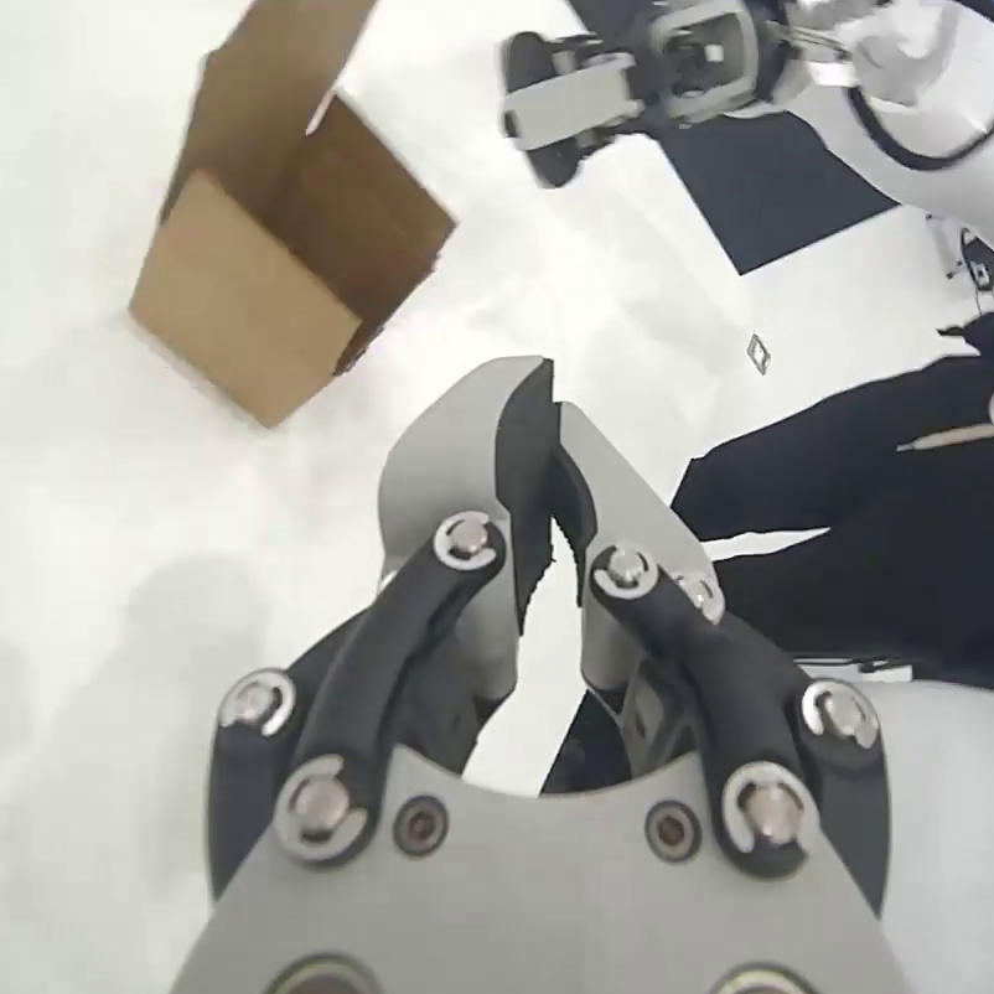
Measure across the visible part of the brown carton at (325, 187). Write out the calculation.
Physical span: about 10.6 cm
Opposite edges: (183, 143), (451, 226)
Span in pixels = sqrt((451 - 183)^2 + (226 - 143)^2) = 281 px
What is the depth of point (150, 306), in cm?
24.6
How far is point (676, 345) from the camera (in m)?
0.544
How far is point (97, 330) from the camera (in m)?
0.251
